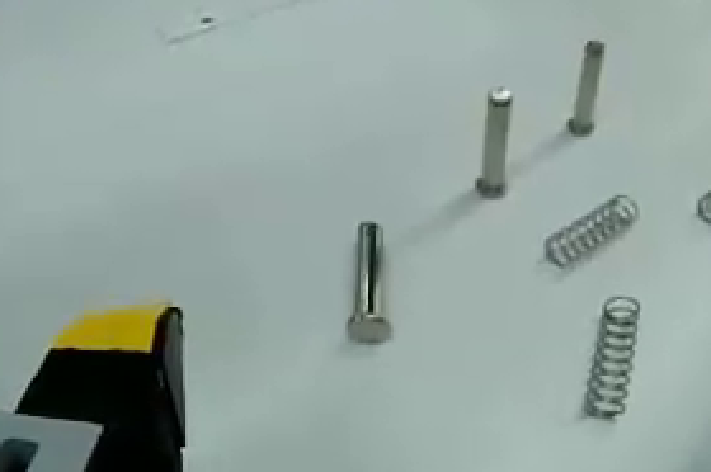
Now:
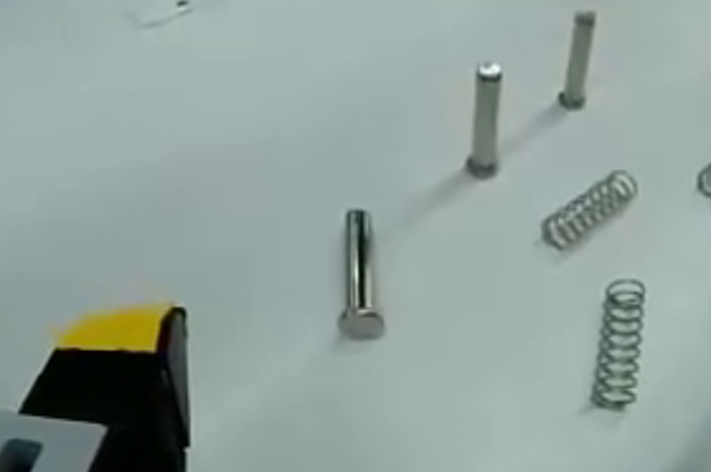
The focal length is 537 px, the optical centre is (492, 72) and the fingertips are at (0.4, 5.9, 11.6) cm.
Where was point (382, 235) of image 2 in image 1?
[393, 249]
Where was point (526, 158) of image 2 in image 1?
[534, 180]
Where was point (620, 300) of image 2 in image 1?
[616, 316]
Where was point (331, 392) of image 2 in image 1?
[335, 398]
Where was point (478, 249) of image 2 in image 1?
[485, 267]
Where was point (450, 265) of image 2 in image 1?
[456, 278]
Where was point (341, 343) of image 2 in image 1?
[348, 348]
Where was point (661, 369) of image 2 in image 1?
[656, 387]
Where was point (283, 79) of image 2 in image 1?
[301, 98]
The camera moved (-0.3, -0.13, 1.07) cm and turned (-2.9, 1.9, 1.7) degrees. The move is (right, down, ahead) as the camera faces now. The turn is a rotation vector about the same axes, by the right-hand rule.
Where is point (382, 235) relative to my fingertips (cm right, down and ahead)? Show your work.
Same point in image 1: (393, 249)
Lens distortion: too large to triangulate
Depth ≈ 22.2 cm
Right of the camera ≈ -4.8 cm
Down from the camera ≈ 7.1 cm
From the fingertips = (right, down, depth) - fingertips = (-4.8, 7.1, 22.2) - (0.4, 5.9, 11.6) = (-5.2, 1.2, 10.6) cm
Is that point where the fingertips would close? no
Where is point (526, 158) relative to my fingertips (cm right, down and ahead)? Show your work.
Same point in image 1: (534, 180)
Lens distortion: small
Corrected for the turn = (534, 180) rotated by (2.9, -1.9, -1.7) degrees = (519, 151)
Parallax in x = 519 - 526 = -7 px, too small to triangulate
Depth ≈ 27.3 cm
Right of the camera = (x - centre x) · depth / focal length = (526 - 492) · 27.3 / 537 = 1.7 cm
Down from the camera = (y - centre y) · depth / focal length = (158 - 72) · 27.3 / 537 = 4.4 cm
From the fingertips = (right, down, depth) - fingertips = (1.7, 4.4, 27.3) - (0.4, 5.9, 11.6) = (1.3, -1.5, 15.7) cm
Is that point where the fingertips would close? no
